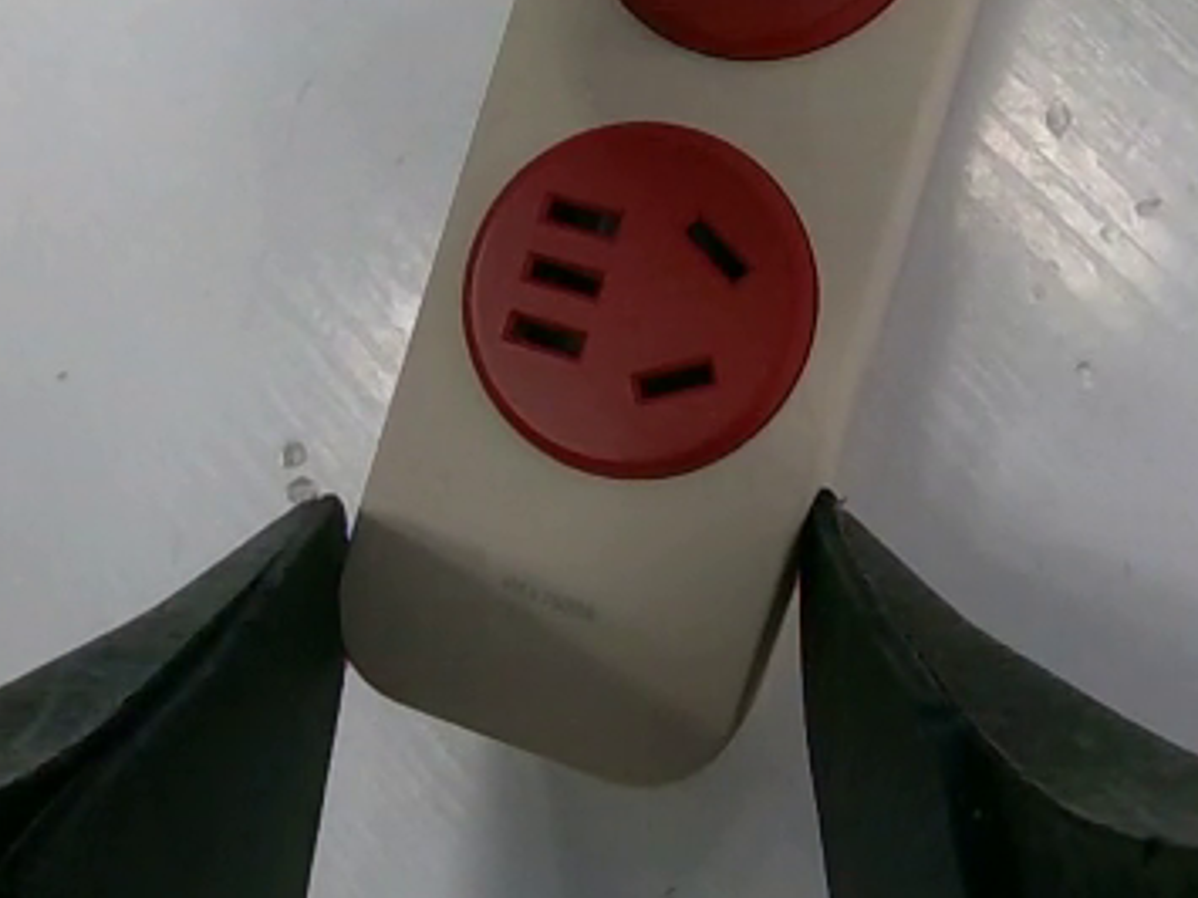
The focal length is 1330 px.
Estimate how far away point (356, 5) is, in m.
0.18
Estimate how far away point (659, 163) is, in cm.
13.4
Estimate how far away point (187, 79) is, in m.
0.19
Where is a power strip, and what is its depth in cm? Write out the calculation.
Position in the image: (588, 619)
Endpoints: (498, 65), (917, 196)
Size in the image = √((917 - 498)² + (196 - 65)²) = 439 px
True size ≈ 4.6 cm
Distance = focal length × true size / size in the image = 1330 × 4.6 / 439 = 13.9 cm
